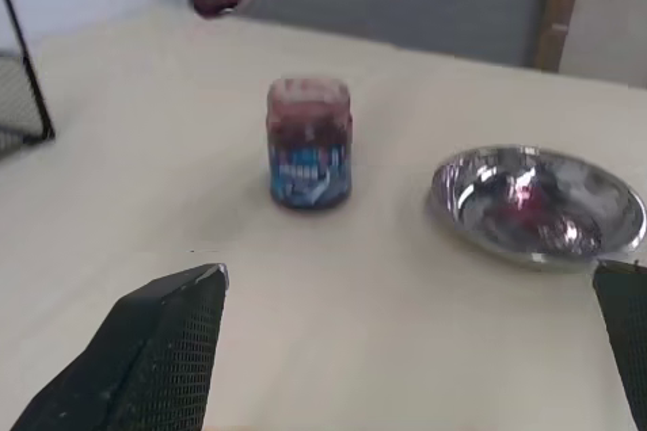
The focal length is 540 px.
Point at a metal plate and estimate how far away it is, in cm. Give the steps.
Position in the image: (537, 206)
Edge pixels: (433, 181), (644, 234)
Size in pixels = √((644 − 433)² + (234 − 181)²) = 218 px
Real size ≈ 13.5 cm
Distance from the camera = focal length × real size ÷ size in pixels = 540 × 13.5 ÷ 218 = 33.4 cm
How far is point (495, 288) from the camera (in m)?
0.310
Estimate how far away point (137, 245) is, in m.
0.331
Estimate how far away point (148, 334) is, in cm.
7.0
